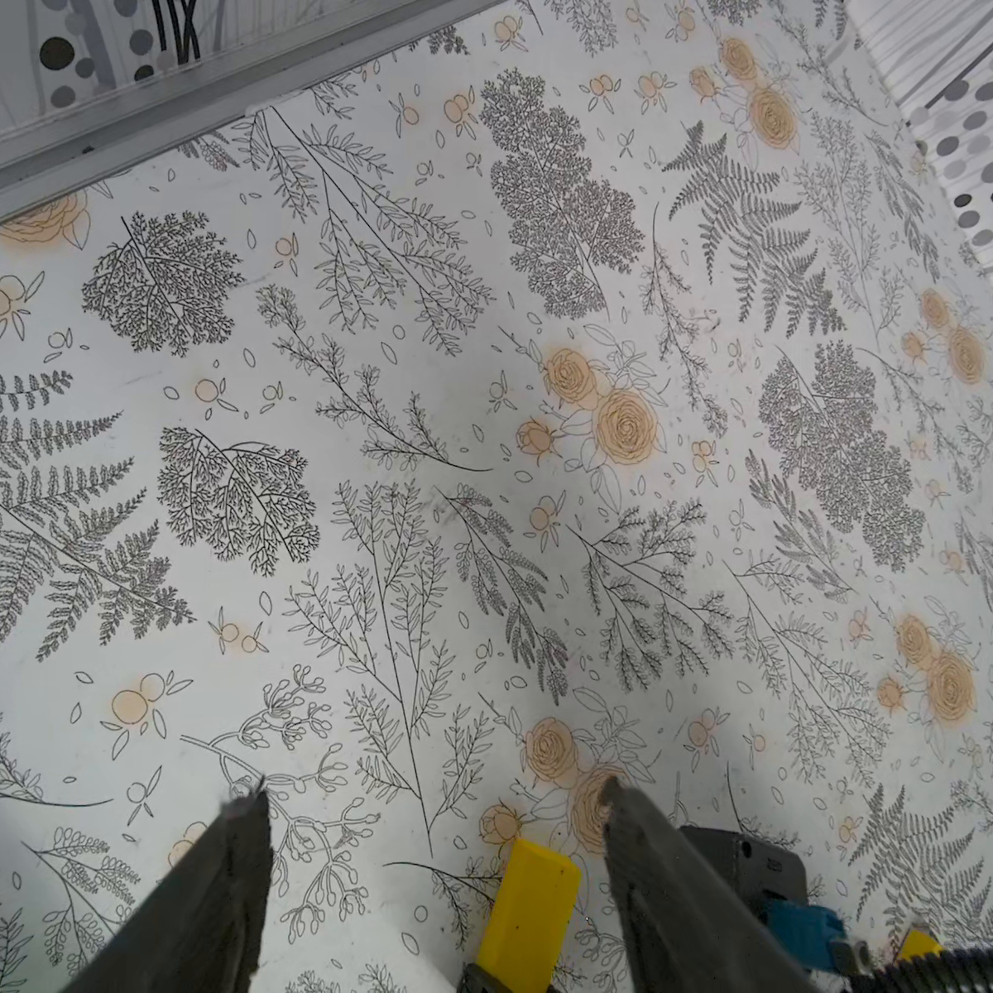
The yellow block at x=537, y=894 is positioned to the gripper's right.
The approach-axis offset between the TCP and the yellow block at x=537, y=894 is 8.1 cm.
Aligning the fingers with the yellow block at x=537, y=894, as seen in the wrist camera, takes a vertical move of 16.3 cm down.
